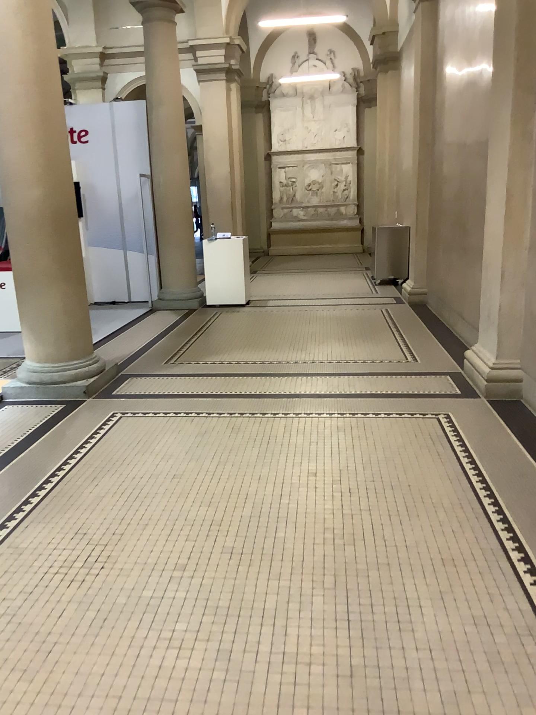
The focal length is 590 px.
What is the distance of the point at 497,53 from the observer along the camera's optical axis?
13.2 ft

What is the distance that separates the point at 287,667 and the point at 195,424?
2.32 m

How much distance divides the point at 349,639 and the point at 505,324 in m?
3.06

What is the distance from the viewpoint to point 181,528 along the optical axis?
2787 millimetres

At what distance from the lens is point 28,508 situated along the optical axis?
119 inches

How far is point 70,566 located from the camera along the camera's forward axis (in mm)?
2508

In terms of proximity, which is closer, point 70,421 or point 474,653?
point 474,653

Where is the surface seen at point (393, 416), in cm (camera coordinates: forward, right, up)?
(409, 87, -46)

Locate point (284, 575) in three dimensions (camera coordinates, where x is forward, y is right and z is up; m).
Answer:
(2.40, 0.07, -0.91)

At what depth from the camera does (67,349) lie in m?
4.88

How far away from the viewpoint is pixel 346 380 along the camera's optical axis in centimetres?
474

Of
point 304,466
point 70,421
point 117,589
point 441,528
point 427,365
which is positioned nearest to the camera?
point 117,589

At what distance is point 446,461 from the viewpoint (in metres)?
3.38

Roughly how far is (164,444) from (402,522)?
166 centimetres

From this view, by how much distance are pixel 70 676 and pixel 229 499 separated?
124 centimetres

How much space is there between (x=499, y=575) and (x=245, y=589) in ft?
3.29

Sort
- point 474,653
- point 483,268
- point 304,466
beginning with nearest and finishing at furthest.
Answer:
point 474,653 < point 304,466 < point 483,268

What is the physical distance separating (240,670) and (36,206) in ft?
12.4

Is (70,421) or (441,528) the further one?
(70,421)

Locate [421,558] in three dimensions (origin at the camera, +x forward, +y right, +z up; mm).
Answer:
(2475, 644, -869)

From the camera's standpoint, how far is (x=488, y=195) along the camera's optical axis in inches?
171

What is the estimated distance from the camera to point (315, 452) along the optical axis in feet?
11.8
